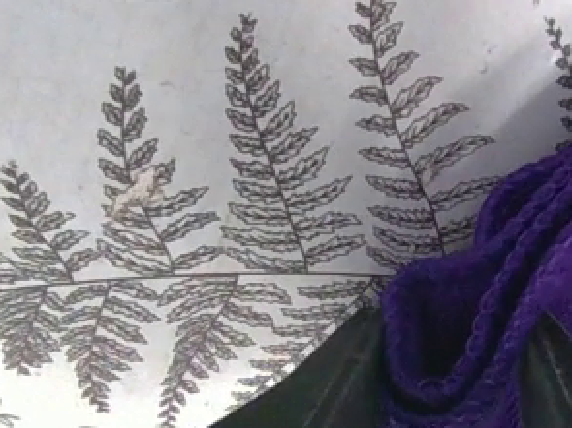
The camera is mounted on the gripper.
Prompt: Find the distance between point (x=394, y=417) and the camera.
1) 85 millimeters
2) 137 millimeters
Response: 2

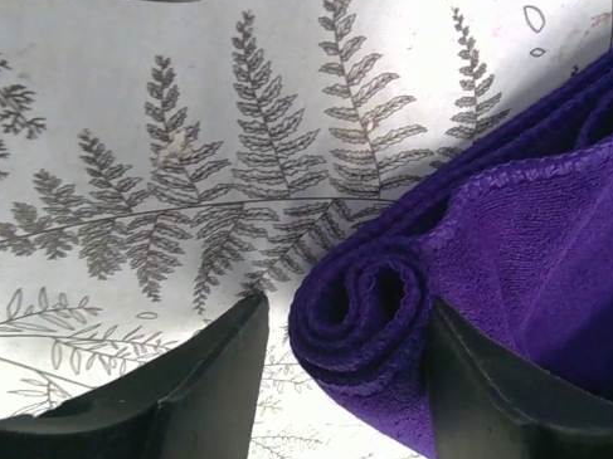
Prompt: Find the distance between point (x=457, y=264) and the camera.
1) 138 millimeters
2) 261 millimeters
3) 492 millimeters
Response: 1

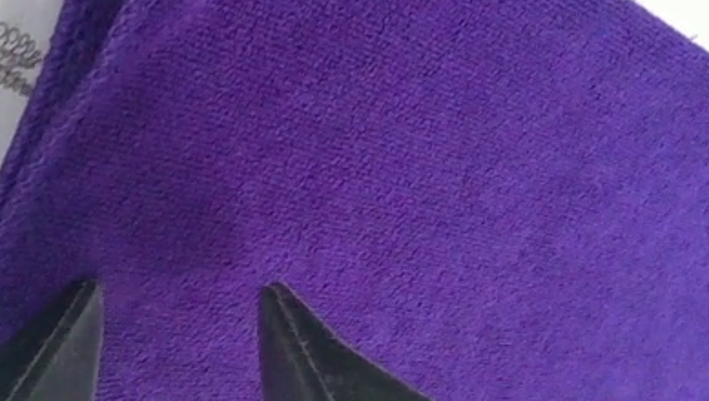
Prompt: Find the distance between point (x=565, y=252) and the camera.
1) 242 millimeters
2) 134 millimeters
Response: 1

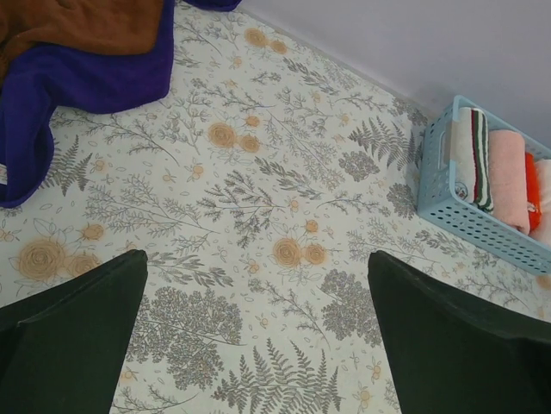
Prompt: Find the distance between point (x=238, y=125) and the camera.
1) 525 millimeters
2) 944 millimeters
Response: 1

